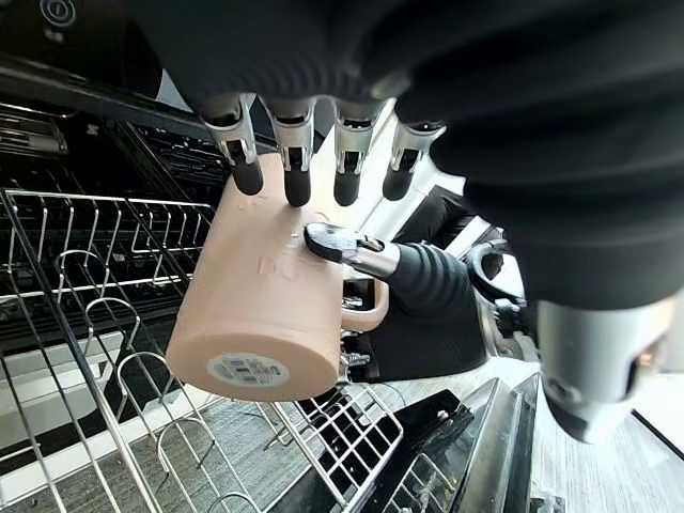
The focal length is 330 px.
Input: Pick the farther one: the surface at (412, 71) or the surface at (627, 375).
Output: Between the surface at (412, 71) and the surface at (627, 375), the greater distance from the camera belongs to the surface at (627, 375).
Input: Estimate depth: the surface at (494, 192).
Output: By my estimate, the surface at (494, 192) is 69 millimetres from the camera.
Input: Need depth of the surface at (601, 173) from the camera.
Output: The range from the camera to the surface at (601, 173) is 51 millimetres.
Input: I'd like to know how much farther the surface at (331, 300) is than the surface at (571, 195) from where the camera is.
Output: Along the optical axis, the surface at (331, 300) is offset behind the surface at (571, 195) by 89 millimetres.
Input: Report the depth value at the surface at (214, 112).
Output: The surface at (214, 112) appears at a camera distance of 102 millimetres.
